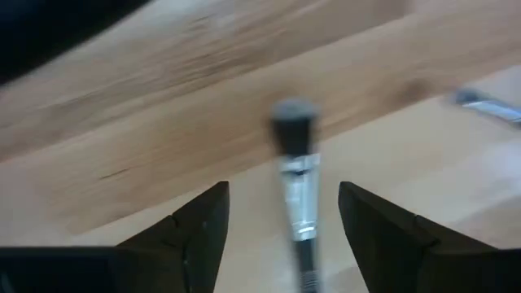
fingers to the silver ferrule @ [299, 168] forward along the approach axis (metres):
0.029
